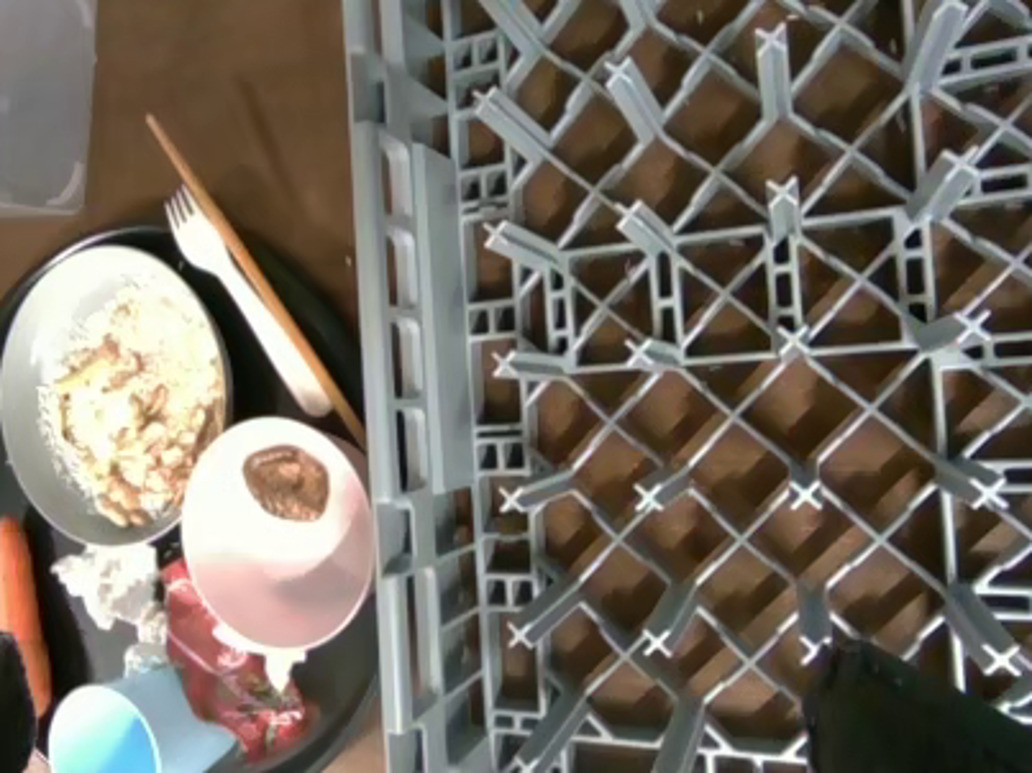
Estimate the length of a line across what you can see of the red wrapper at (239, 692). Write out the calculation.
Real size ≈ 10.2 cm
Opposite edges: (167, 612), (289, 748)
Size in the image = √((289 − 167)² + (748 − 612)²) = 183 px
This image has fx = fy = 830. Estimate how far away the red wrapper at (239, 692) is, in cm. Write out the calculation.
Distance = focal length × real size ÷ size in the image = 830 × 10.2 ÷ 183 = 46.3 cm
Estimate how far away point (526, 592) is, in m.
0.41
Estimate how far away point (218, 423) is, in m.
0.48
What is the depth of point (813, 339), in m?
0.36
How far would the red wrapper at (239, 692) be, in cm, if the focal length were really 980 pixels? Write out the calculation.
Distance = focal length × real size ÷ size in the image = 980 × 10.2 ÷ 183 = 54.6 cm
